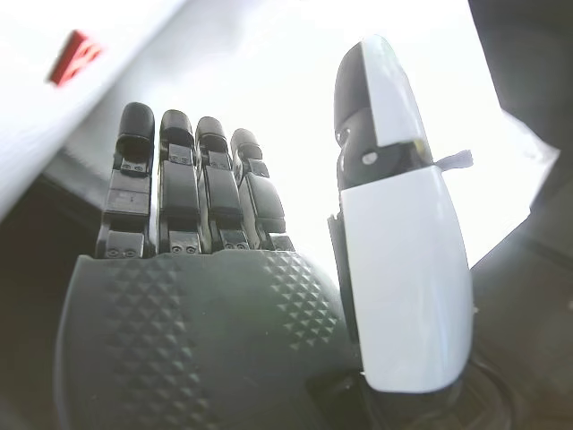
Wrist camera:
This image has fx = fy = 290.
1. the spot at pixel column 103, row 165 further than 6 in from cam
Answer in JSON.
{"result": true}
